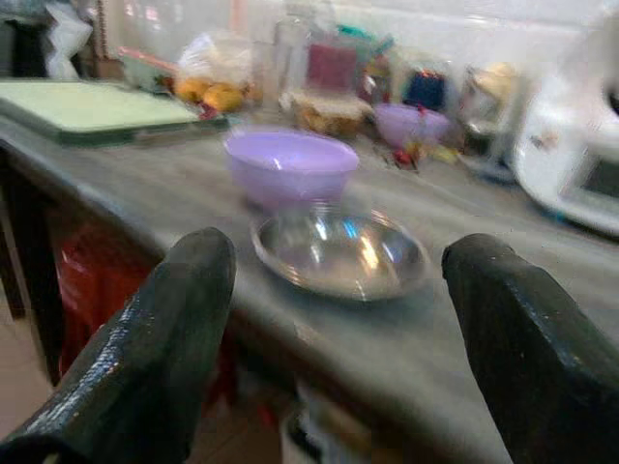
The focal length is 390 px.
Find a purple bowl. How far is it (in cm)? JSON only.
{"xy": [306, 173], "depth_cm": 35.8}
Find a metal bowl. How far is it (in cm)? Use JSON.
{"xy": [332, 250], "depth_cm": 34.5}
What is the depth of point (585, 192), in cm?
48.9
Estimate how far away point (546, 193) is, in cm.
51.0
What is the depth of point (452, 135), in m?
0.815
